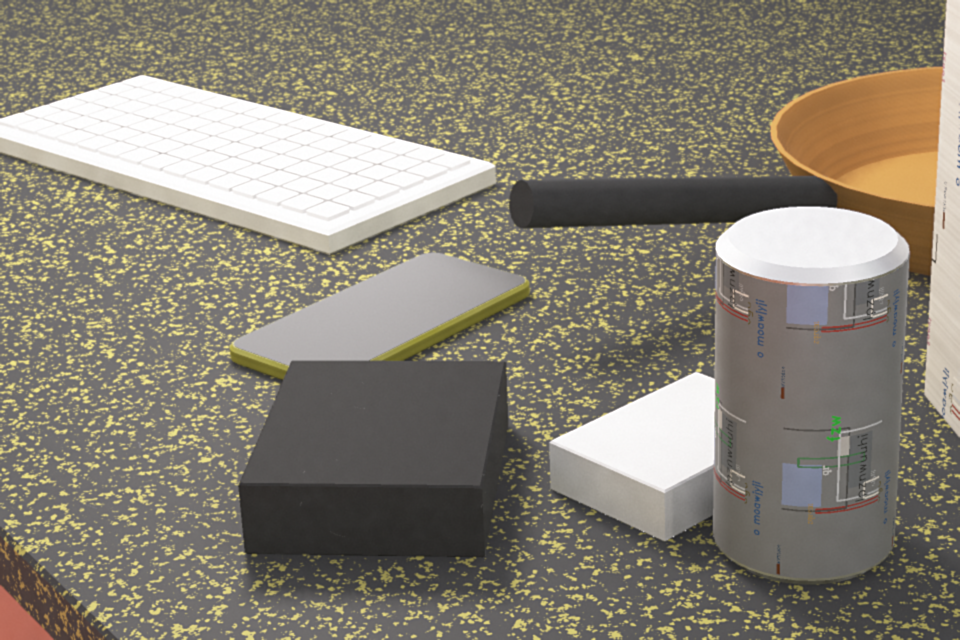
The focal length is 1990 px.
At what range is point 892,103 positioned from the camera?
1120 millimetres

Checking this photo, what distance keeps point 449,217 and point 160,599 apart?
0.394 metres

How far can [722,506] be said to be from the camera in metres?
0.718

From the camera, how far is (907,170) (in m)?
1.095

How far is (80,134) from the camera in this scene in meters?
1.168

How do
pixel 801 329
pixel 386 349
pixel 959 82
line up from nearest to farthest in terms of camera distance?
pixel 801 329 < pixel 959 82 < pixel 386 349

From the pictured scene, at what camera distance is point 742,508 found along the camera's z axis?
2.320 feet

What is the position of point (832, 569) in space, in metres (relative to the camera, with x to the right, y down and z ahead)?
(0.125, 0.088, 0.704)

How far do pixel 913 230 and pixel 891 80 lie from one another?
200 millimetres

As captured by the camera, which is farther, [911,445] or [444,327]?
[444,327]

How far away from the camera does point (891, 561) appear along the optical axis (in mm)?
723

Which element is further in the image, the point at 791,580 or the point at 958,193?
the point at 958,193

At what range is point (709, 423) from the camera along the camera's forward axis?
0.782 m

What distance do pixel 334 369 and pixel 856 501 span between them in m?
0.233

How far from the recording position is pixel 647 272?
0.985 m

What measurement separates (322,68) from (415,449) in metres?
0.627

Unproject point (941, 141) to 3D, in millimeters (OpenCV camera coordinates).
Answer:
(185, -71, 798)
